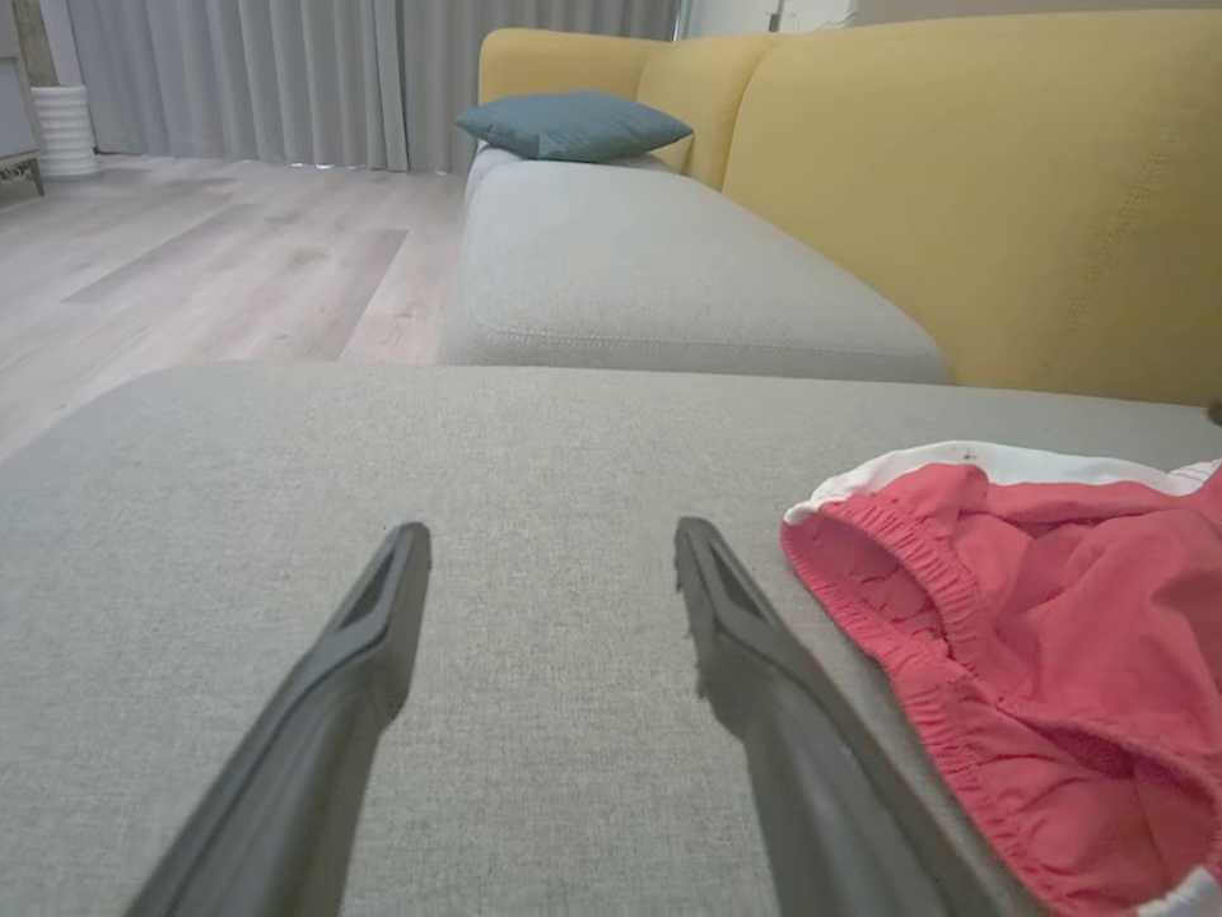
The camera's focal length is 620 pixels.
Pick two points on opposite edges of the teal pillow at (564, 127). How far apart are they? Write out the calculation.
Physical span ≈ 62.5 cm
Edges: (461, 127), (690, 127)
Span in pixels = 690 − 461 = 229 px
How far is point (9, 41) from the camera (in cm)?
241.6
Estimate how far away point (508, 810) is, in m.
0.185
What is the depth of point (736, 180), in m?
1.427
